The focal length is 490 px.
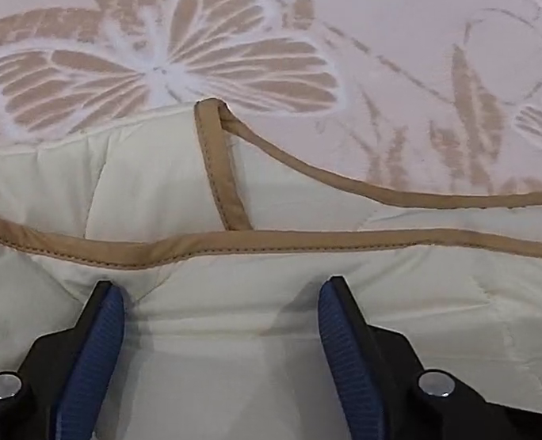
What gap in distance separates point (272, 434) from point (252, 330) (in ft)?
0.09

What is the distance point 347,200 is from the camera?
0.15 m

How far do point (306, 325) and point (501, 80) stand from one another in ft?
0.47

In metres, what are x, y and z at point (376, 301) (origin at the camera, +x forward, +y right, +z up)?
(0.132, 0.029, -0.023)

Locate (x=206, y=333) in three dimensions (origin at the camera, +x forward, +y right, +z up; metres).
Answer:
(0.123, -0.016, -0.029)

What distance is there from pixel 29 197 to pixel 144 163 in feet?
0.12

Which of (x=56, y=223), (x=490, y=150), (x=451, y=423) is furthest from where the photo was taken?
(x=490, y=150)

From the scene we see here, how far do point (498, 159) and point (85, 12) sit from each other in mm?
176

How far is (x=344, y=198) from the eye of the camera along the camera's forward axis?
0.492 ft

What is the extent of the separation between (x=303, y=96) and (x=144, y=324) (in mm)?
97

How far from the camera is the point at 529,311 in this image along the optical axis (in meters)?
0.13

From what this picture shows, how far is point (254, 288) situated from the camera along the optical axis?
12.9 cm

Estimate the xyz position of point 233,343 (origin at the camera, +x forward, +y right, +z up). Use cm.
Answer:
(12.3, -0.9, -3.2)

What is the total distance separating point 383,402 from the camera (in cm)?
7.8

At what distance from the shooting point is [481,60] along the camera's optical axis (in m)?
0.20

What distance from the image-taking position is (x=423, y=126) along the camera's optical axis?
6.73 inches

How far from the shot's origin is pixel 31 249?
0.12m

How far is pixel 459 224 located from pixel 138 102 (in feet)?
0.38

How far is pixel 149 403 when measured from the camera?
4.44 inches

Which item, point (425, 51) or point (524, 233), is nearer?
point (524, 233)

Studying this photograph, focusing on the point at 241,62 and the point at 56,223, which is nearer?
the point at 56,223

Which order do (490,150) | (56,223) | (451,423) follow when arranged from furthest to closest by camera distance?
(490,150)
(56,223)
(451,423)

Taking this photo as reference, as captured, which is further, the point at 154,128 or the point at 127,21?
the point at 127,21
